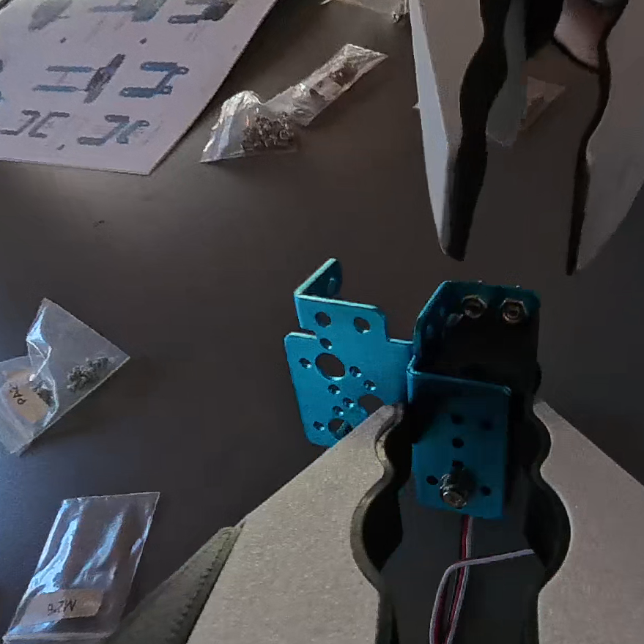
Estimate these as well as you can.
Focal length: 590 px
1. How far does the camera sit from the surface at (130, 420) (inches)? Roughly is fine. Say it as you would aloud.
ten inches
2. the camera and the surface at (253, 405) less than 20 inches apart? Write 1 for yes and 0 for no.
1
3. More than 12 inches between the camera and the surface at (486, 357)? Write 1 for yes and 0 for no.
0
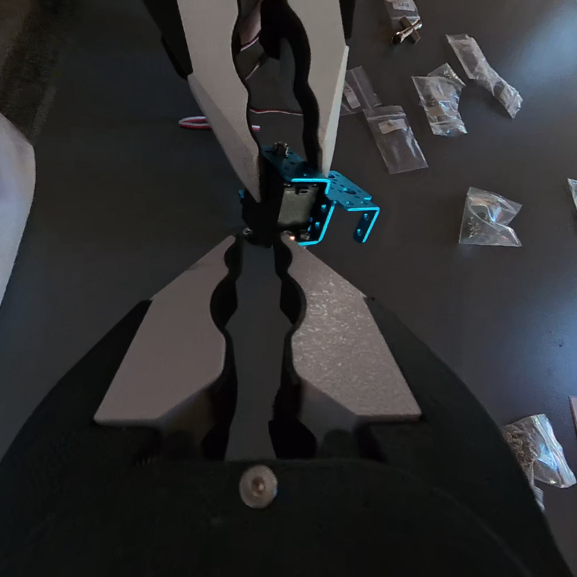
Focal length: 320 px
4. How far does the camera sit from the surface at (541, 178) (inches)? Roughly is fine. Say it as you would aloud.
thirteen inches
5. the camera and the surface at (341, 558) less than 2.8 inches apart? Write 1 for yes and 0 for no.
1
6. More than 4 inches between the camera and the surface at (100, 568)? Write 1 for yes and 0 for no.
0
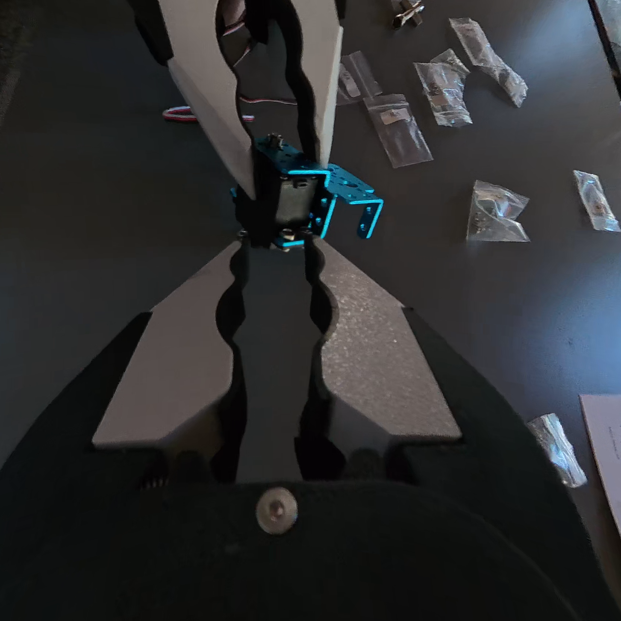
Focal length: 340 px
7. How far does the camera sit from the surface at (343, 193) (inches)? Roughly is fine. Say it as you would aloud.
six inches
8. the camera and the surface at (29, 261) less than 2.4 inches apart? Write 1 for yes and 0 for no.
0
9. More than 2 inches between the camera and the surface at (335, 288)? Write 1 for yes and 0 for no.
1
